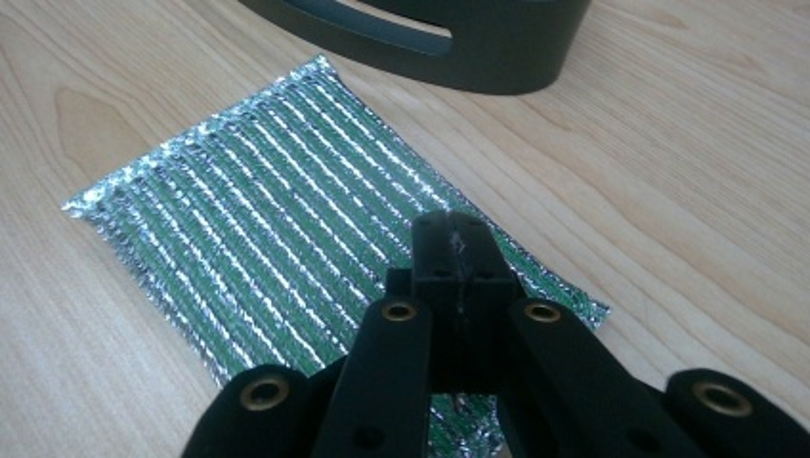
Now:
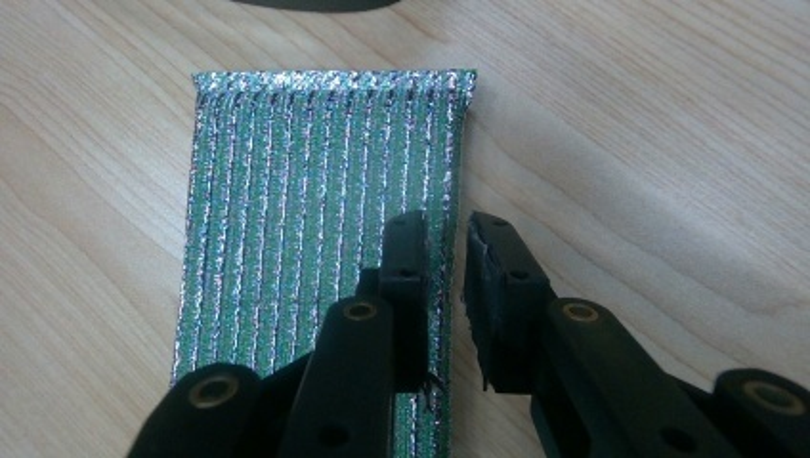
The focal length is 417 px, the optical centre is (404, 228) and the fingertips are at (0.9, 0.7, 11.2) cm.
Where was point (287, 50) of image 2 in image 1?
[423, 111]
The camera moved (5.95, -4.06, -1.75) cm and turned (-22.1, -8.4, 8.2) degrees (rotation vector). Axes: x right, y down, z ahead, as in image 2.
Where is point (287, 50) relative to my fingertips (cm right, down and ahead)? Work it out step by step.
In image 1: (423, 111)
Lens distortion: small
Corrected for the turn = (423, 111) rotated by (22.1, 8.4, -8.2) degrees = (462, -106)
Shift in x = 462 − 287 = 175 px
Pixels from centre = 462 − 404 = 58 px
Depth = (focal length × move right − pixels from centre × move ahead) ÷ shift = (417 × 5.95 − 58 × (-1.75)) ÷ 175 = (2481.15 − (-101.5)) ÷ 175 = 2582.65 ÷ 175 = 14.8 cm
Right of the camera = (x − centre x) × depth ÷ focal length = (287 − 404) × 14.8 ÷ 417 = -4.2 cm
Down from the camera = (y − centre y) × depth ÷ focal length = (50 − 228) × 14.8 ÷ 417 = -6.3 cm
Offset = (right, down, depth) − fingertips = (-4.2, -6.3, 14.8) − (0.9, 0.7, 11.2) = (-5.1, -7.0, 3.6) cm
Is that point where the fingertips would close? no
